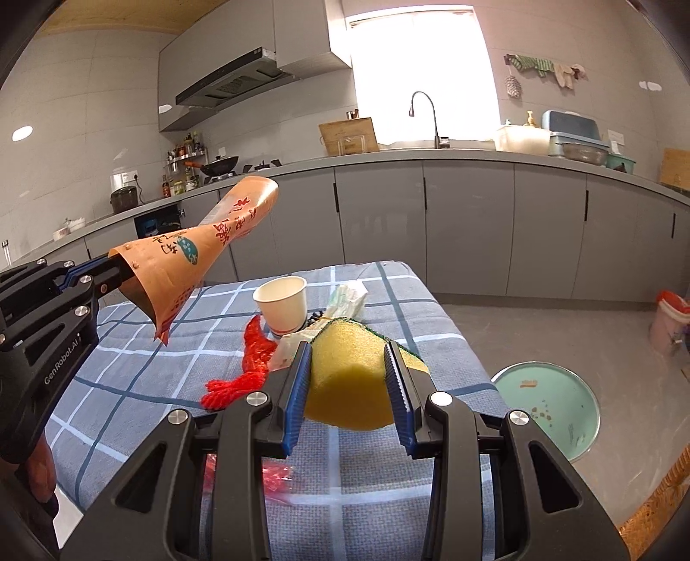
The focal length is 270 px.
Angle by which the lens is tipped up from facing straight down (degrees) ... 67°
